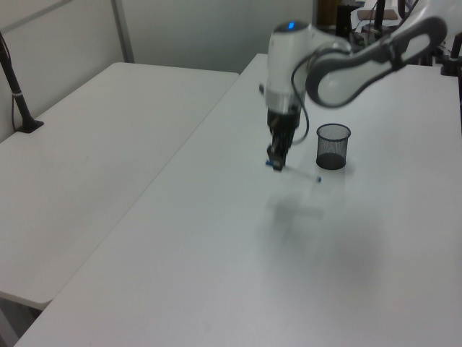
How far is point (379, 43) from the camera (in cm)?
77.9
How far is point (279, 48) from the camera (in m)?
0.865
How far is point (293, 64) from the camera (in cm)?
87.5
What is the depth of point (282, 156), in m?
1.042
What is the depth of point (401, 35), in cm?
76.3
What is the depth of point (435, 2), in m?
0.760
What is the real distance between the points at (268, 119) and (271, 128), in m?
0.020
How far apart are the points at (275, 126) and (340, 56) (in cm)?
22.9
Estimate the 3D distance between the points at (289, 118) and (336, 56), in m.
0.192
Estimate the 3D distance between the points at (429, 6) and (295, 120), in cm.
33.8
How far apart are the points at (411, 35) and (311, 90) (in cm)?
19.2
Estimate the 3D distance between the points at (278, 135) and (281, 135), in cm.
0.7
